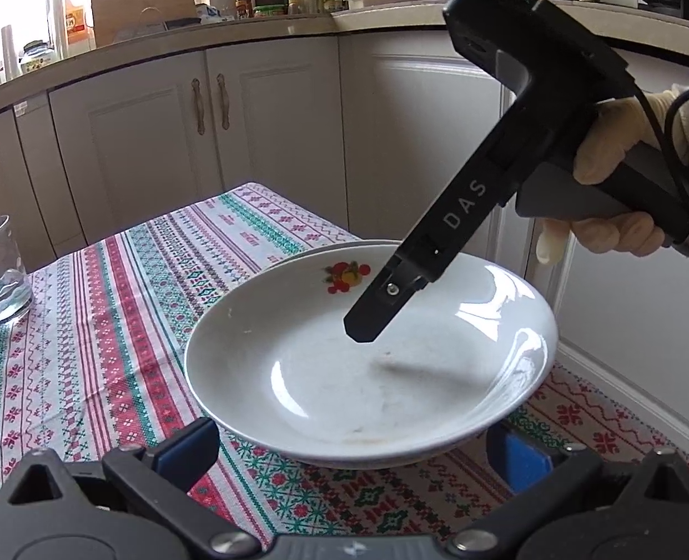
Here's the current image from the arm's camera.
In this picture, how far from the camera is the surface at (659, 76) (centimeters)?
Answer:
42.3
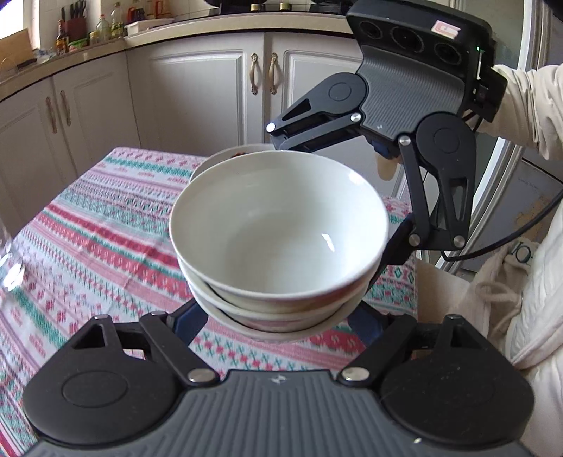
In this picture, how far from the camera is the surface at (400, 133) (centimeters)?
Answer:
14.4
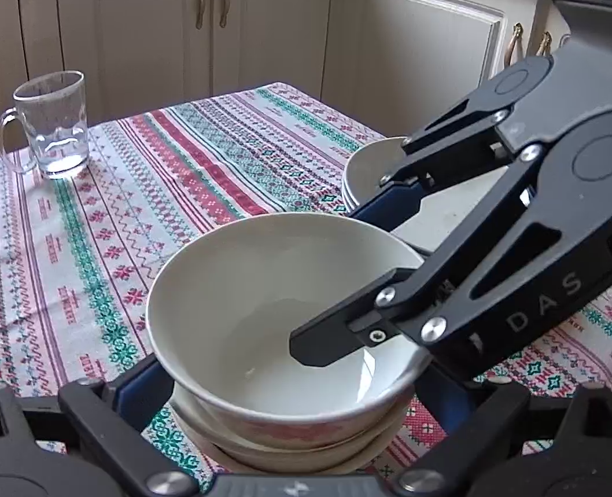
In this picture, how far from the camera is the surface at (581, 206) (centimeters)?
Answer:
8.6
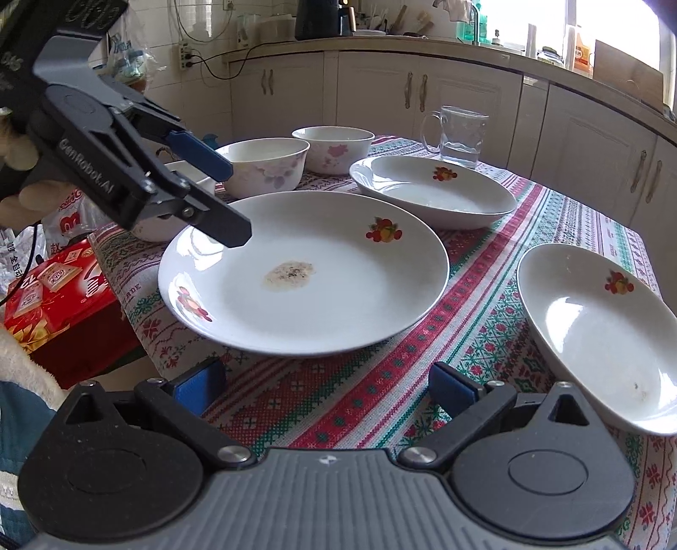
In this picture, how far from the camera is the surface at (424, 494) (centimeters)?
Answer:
4.5
